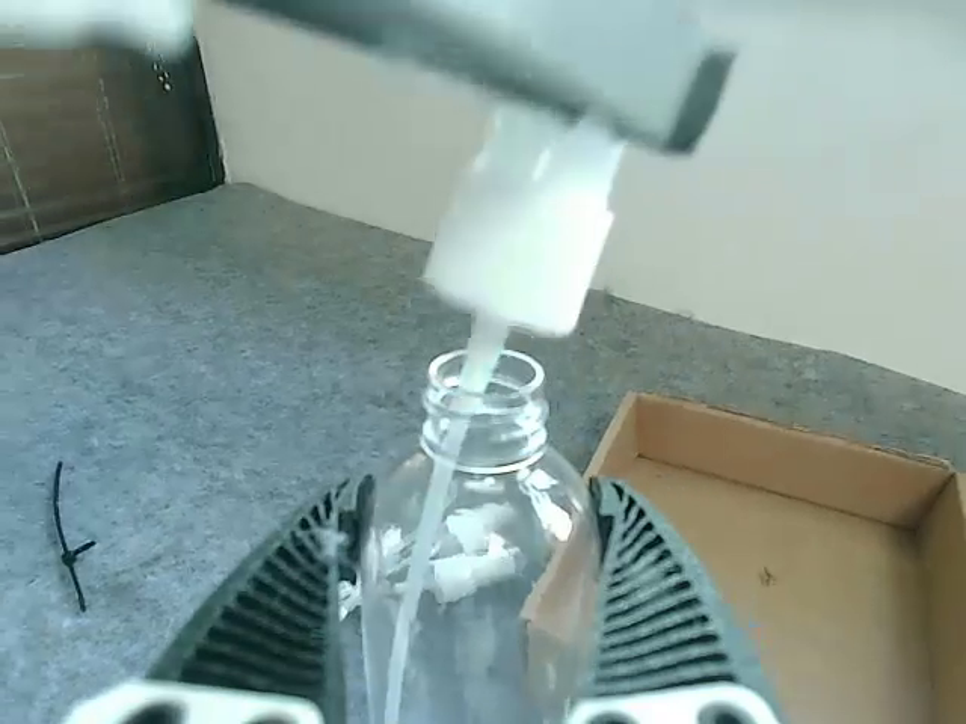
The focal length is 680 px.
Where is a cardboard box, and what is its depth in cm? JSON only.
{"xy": [830, 539], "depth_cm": 32.0}
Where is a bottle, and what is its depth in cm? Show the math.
Location: (498, 652)
Edge pixels: (366, 536), (596, 536)
Span in the image = 596 - 366 = 230 px
Real span: about 3.7 cm
Depth = focal length * real span / span in the image = 680 * 3.7 / 230 = 10.9 cm
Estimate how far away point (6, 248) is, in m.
0.608
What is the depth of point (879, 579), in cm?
30.0
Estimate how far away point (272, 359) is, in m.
0.449
